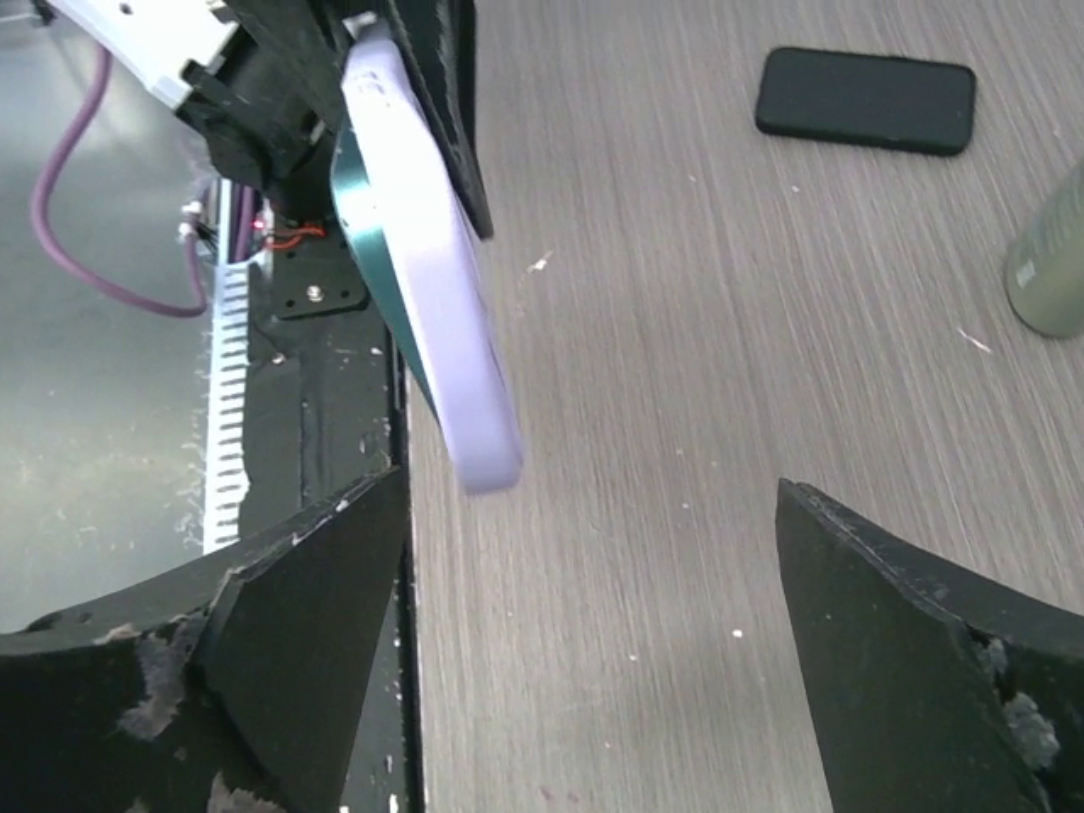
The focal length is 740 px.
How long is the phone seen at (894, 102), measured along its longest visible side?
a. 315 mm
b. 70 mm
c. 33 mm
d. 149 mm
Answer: d. 149 mm
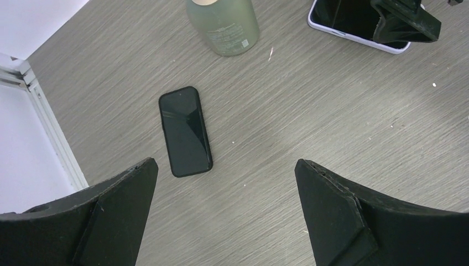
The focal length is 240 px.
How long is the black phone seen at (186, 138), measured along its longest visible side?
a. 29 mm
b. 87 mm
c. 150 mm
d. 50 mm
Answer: c. 150 mm
